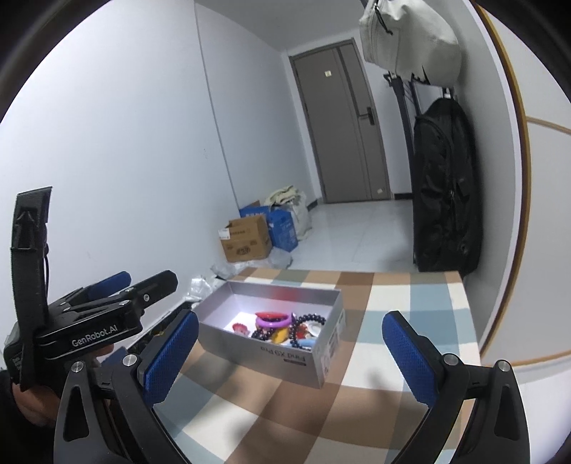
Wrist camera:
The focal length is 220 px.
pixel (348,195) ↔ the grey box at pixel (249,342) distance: 253.1 cm.
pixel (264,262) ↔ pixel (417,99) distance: 141.9 cm.
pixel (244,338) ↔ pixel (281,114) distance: 231.4 cm.
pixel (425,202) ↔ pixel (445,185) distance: 6.8 cm.
